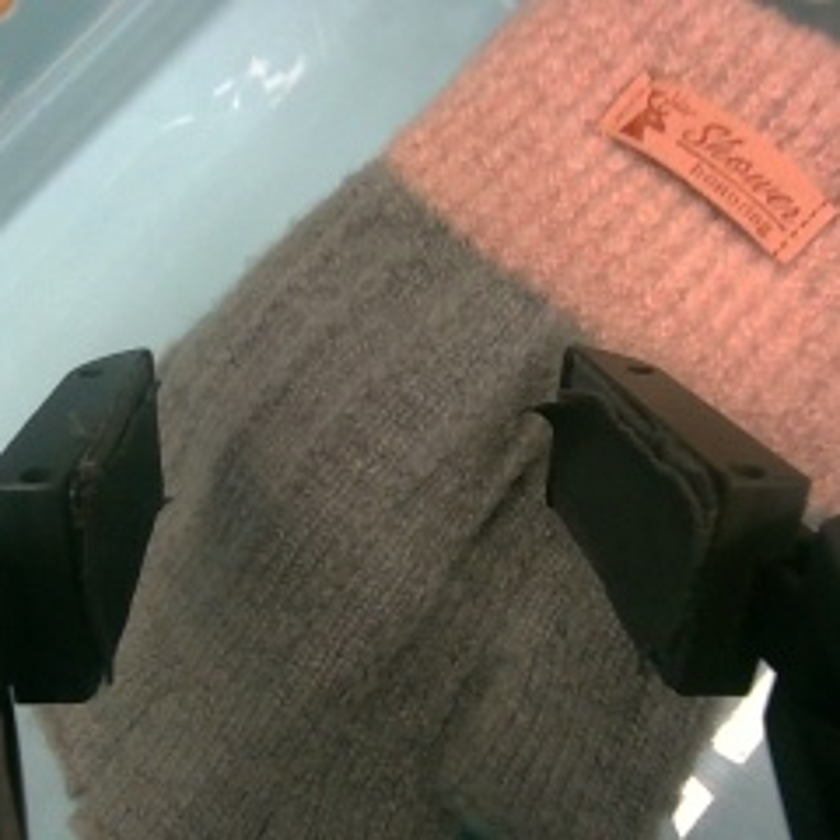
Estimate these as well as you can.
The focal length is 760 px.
**Give your best guess for how wide the small sewn label at pixel <715, 169> is.**
0.014 m

**Along whichever side is longest, how long is the small sewn label at pixel <715, 169>?
1: 0.071 m 2: 0.044 m**
2

**So how far away from us is the small sewn label at pixel <715, 169> in this picture?
1: 0.281 m 2: 0.137 m 3: 0.067 m**
2

